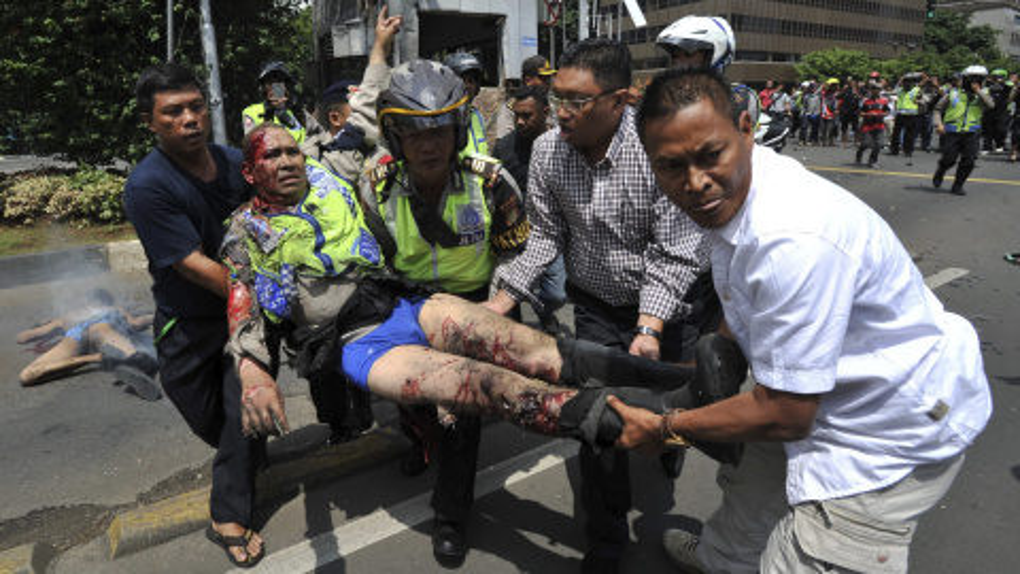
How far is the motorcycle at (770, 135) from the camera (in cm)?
402.0
